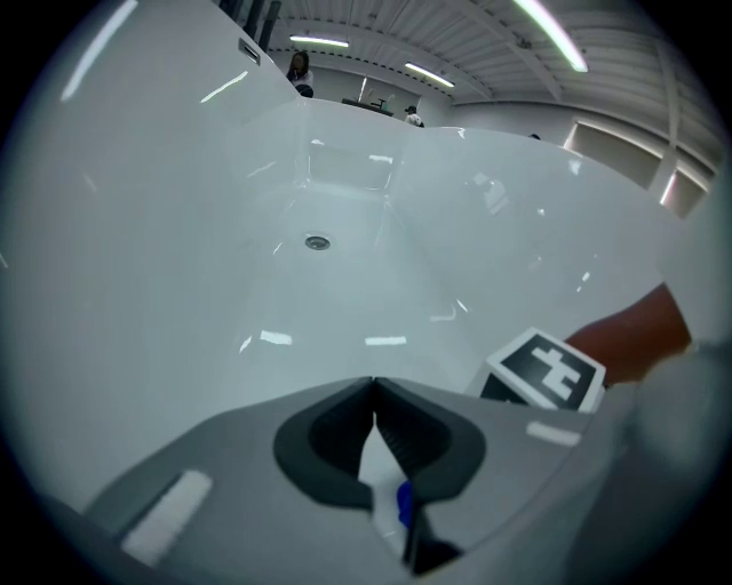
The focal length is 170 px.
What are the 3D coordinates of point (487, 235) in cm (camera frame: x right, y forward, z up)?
(30.4, 38.8, 14.8)

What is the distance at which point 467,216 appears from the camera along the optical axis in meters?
0.452

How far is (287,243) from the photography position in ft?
1.445

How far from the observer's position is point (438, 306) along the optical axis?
1.423 ft

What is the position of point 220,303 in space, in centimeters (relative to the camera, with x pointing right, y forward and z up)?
(-29.0, 27.1, -2.1)

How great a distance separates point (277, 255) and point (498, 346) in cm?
56.5

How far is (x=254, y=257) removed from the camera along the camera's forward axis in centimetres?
37.2

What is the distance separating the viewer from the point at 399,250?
1.875 feet

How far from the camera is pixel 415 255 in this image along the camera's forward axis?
0.581 meters

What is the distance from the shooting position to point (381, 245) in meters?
0.564

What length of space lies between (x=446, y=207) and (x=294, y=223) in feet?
1.683

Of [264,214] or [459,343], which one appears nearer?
[459,343]

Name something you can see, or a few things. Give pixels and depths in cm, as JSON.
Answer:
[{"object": "round drain", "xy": [317, 241], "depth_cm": 48.3}]

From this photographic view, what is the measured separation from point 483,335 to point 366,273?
326 mm

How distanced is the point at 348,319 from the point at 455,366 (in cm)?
24.7

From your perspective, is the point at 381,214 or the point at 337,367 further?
the point at 381,214

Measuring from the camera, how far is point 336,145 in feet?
2.399

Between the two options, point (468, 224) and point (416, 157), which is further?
point (416, 157)
